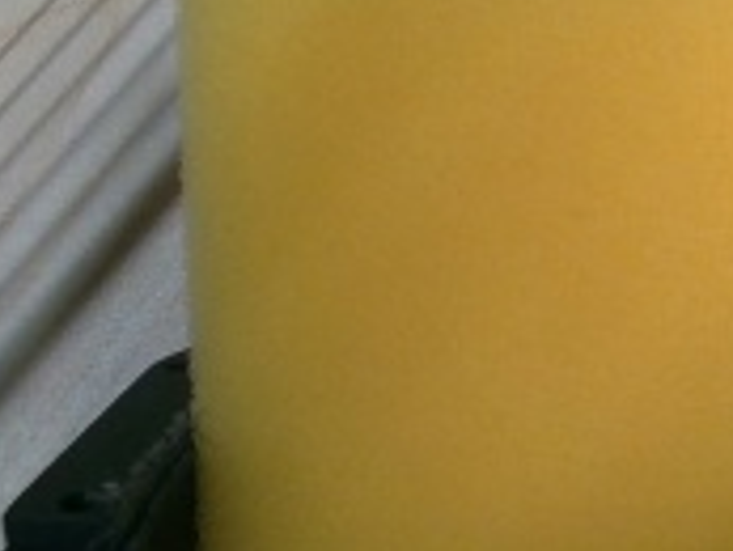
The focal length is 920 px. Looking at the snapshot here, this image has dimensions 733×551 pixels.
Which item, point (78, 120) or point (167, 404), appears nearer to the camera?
point (167, 404)

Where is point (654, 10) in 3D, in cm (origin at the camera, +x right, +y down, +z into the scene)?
(2.2, -2.0, 7.0)

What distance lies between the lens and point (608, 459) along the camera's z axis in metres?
0.07

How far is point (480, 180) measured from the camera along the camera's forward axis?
0.07 m

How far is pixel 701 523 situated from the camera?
0.07 m

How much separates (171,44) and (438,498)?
2.74 inches

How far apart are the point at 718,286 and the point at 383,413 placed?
28 millimetres

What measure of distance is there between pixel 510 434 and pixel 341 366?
0.56 inches

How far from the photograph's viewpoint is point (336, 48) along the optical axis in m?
0.07

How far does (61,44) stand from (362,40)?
0.188 feet

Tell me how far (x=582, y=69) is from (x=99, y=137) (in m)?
0.07

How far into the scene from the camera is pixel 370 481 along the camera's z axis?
0.234 feet

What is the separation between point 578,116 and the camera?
0.229 feet

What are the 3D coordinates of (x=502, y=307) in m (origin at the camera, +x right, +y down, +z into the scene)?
(0.011, 0.002, 0.070)

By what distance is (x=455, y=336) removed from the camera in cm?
7.0

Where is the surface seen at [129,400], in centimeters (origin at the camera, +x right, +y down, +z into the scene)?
(-2.0, 1.1, 8.5)

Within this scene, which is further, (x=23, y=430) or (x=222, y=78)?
(x=23, y=430)

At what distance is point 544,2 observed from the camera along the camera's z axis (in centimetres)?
7.1

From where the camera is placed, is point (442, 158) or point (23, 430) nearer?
point (442, 158)

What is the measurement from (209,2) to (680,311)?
45mm

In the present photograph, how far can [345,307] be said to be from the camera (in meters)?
0.07
